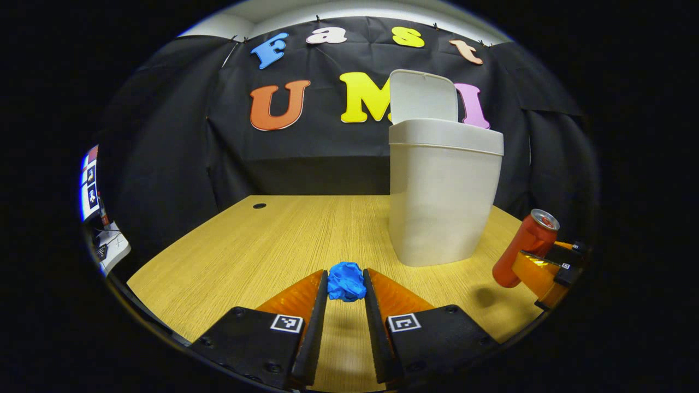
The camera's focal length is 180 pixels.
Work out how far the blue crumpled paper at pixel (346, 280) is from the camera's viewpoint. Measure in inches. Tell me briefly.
4.7 inches from the camera.

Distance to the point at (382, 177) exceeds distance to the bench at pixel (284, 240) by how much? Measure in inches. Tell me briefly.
Approximately 11.7 inches.

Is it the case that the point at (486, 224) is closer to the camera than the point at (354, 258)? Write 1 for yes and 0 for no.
0

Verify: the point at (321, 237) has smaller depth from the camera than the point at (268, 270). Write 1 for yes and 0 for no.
0

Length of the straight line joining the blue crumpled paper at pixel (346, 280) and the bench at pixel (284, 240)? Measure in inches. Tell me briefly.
It comes to 11.8 inches.

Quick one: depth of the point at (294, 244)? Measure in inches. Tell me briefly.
I'd say 14.3 inches.

